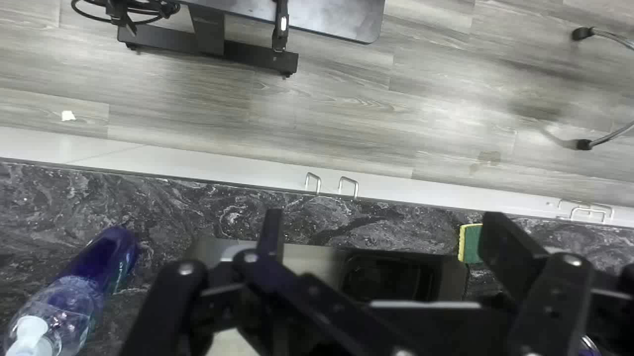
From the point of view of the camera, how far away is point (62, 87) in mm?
1299

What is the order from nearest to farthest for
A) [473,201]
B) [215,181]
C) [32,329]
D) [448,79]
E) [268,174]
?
[32,329] < [215,181] < [268,174] < [473,201] < [448,79]

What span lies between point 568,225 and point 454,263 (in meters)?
0.250

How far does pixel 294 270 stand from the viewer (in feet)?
2.627

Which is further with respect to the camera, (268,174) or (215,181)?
(268,174)

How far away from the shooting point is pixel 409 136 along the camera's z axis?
1647 millimetres

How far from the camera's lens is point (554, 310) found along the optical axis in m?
0.086

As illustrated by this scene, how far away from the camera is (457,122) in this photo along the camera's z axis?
1694 mm

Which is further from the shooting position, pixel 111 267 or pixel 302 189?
pixel 302 189

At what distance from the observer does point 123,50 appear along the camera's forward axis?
132.6 centimetres

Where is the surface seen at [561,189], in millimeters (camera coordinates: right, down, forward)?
(1294, 51, 1926)

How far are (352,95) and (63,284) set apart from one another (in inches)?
52.55

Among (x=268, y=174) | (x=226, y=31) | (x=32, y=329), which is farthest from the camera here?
(x=226, y=31)

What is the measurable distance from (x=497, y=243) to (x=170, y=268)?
12.3 centimetres

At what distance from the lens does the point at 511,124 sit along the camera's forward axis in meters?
1.769

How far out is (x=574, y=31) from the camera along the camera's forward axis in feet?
5.774

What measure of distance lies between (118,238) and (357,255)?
505 mm

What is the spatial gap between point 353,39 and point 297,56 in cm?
86.4

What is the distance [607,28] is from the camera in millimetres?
1805

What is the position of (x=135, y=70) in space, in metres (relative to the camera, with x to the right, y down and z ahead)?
(-0.670, -0.402, 1.345)

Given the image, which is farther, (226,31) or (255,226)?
(226,31)

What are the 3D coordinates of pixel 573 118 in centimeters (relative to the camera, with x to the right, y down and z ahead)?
(130.4, -31.2, 185.3)

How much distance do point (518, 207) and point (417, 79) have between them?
960 millimetres
